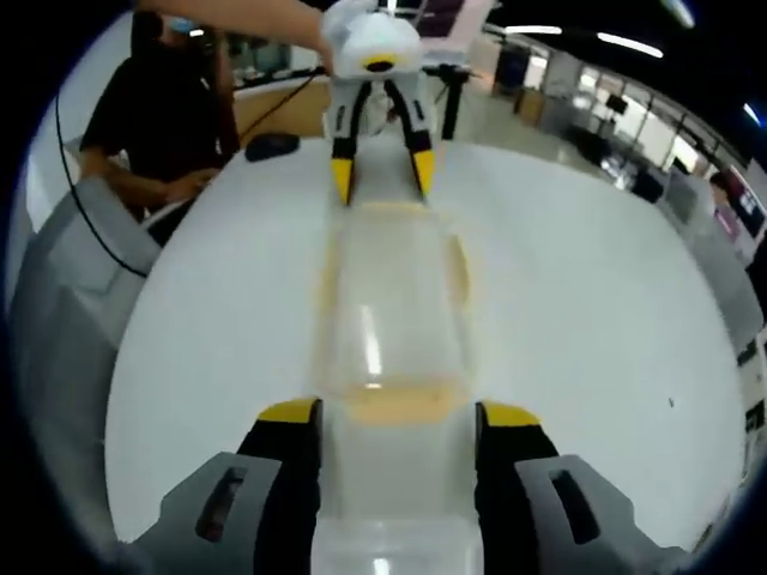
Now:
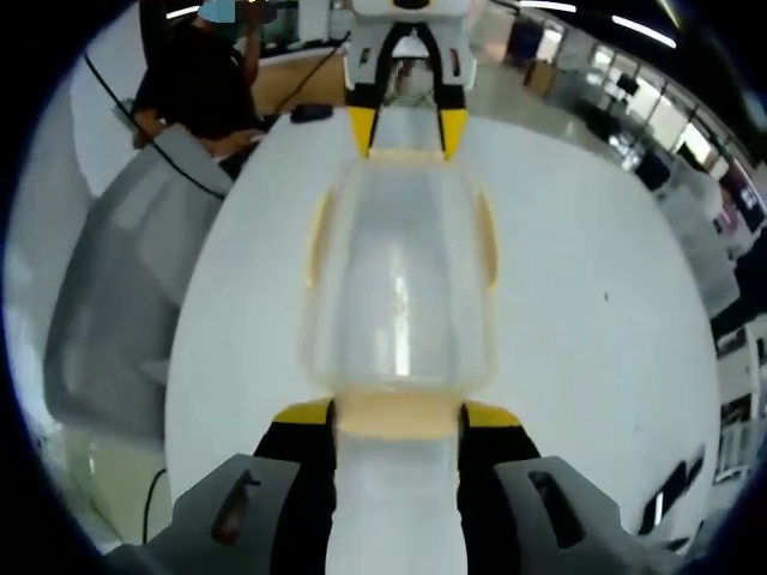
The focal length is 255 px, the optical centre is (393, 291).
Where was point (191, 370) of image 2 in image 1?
out of view
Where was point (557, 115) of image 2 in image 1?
[549, 141]
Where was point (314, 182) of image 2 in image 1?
[250, 261]
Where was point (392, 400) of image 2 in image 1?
moved
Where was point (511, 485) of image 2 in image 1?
on the gripper
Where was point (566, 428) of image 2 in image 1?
out of view
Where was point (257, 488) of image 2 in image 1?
on the gripper
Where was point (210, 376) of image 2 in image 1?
out of view
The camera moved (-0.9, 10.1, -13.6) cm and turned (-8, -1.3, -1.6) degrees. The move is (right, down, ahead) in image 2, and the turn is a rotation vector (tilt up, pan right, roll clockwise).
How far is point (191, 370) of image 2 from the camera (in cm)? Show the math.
Match in image 1: out of view, so can't triangulate
Estimated depth ≈ 20.8 cm
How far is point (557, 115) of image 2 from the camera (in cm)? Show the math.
Match in image 1: (549, 141)
Lens distortion: too large to triangulate
Estimated depth ≈ 260.0 cm
